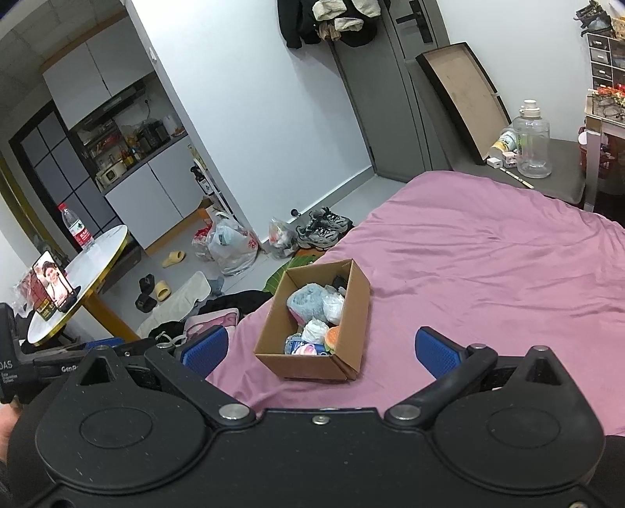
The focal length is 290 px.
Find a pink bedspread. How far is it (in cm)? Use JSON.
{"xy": [478, 260], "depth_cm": 52.5}
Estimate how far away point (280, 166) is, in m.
1.55
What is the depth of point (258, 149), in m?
1.44
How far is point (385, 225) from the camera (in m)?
0.72
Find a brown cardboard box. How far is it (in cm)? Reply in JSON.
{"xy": [341, 365], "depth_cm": 41.7}
